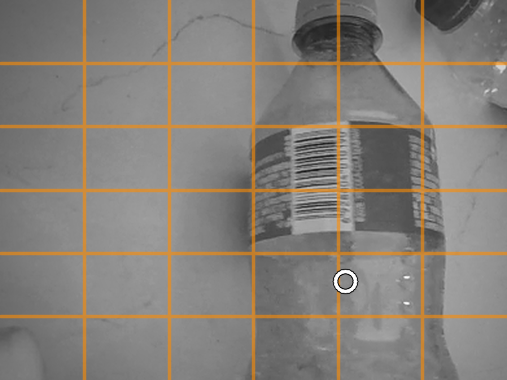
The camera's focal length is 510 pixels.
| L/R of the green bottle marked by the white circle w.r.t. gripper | right |
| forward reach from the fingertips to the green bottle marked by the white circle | 3.3 centimeters |
